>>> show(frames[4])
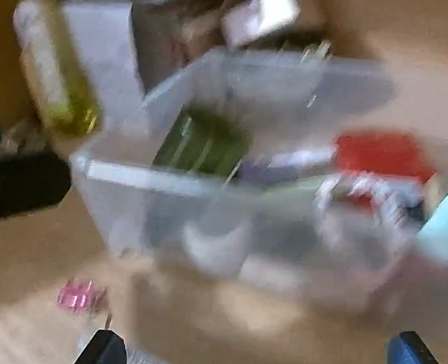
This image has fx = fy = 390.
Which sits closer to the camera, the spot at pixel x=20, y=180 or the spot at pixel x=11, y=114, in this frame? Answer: The spot at pixel x=20, y=180
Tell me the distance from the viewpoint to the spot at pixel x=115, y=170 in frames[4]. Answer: 0.195m
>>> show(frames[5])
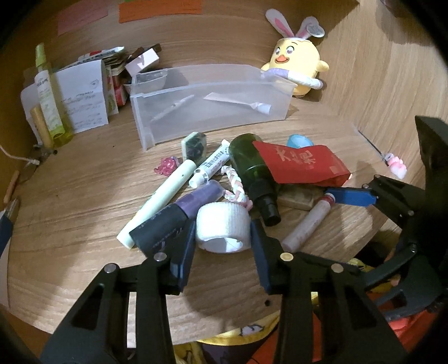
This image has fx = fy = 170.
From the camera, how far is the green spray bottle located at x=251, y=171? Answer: 0.140m
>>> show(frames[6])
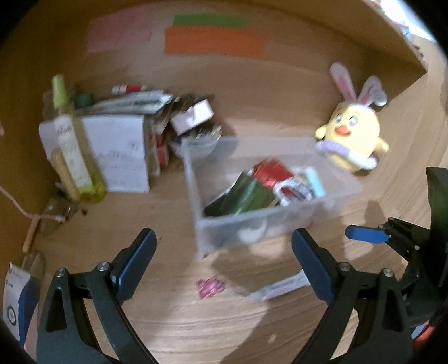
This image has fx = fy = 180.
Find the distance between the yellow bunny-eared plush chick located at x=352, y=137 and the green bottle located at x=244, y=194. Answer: 0.317m
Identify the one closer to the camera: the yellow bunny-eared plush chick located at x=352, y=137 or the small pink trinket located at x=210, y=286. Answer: The small pink trinket
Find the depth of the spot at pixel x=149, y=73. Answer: 0.282m
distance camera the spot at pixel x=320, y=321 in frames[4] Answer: 0.190m
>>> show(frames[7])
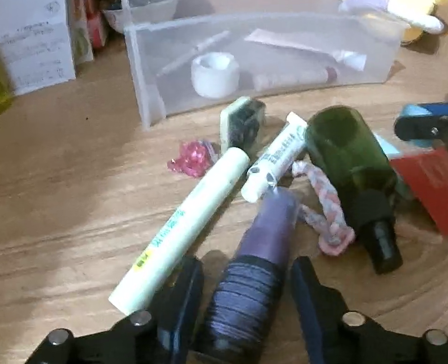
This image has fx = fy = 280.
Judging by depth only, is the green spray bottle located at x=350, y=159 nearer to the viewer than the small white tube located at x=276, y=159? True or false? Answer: True
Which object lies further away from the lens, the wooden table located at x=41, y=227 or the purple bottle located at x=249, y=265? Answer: The wooden table
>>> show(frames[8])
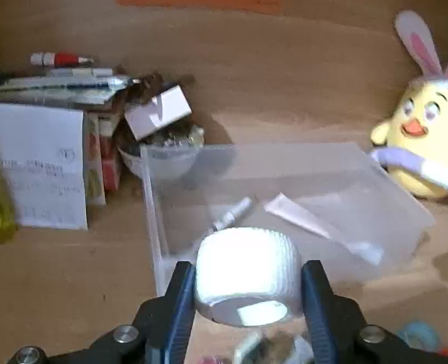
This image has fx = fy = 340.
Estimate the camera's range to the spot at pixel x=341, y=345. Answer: 0.073m
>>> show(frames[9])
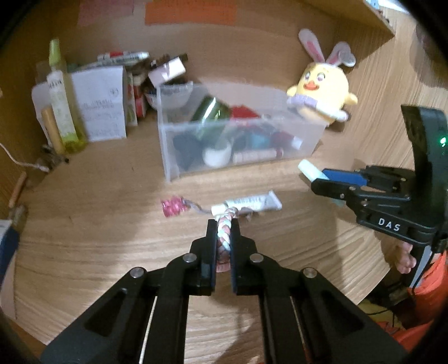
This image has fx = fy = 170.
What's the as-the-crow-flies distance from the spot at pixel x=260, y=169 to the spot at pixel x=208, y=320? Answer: 0.202m
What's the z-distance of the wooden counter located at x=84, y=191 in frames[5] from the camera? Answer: 0.157m
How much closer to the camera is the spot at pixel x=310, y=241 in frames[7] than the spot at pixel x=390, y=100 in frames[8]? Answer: 0.349m
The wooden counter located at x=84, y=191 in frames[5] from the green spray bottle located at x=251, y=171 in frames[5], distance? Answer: 0.193m
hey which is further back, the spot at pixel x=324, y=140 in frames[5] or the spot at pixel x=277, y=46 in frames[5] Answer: The spot at pixel x=277, y=46 in frames[5]
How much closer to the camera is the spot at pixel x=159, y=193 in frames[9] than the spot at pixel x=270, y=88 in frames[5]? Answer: 0.034m
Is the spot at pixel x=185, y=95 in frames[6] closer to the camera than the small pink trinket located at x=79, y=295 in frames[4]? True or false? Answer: False
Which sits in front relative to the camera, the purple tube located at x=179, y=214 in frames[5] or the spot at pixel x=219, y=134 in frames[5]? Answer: The purple tube located at x=179, y=214 in frames[5]
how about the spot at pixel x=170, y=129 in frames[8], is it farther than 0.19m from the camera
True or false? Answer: True
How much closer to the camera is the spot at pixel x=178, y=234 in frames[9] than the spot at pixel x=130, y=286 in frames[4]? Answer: 0.069m
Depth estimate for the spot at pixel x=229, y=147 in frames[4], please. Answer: 0.191m
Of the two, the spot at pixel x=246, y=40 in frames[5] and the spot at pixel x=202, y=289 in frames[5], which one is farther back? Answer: The spot at pixel x=246, y=40 in frames[5]
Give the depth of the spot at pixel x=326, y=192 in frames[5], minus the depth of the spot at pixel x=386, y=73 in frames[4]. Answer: -0.089m
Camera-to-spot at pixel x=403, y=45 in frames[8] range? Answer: 0.437m
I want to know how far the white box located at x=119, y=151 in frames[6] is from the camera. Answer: 0.226m
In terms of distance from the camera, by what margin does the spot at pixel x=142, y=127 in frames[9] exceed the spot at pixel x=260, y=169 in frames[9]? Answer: 0.051m
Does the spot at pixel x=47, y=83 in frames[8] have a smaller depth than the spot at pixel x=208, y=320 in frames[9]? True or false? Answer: False
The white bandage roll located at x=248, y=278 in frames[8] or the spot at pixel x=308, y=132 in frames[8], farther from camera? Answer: The spot at pixel x=308, y=132 in frames[8]
